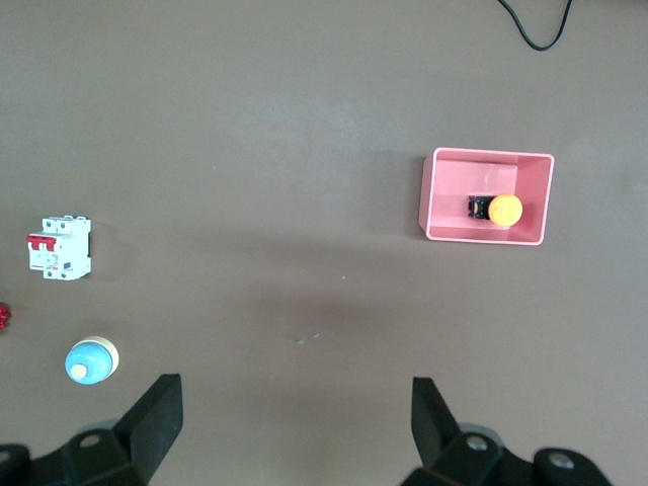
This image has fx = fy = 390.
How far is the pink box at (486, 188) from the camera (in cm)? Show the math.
Actual size ≈ 11.5 cm
Endpoints: (483, 243), (489, 150)
Size in the image = √((489 − 483)² + (243 − 150)²) = 93 px
Distance from the camera = focal length × actual size / size in the image = 390 × 11.5 / 93 = 48.2 cm
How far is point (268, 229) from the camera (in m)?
0.538
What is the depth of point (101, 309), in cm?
55.3
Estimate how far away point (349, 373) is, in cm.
57.6
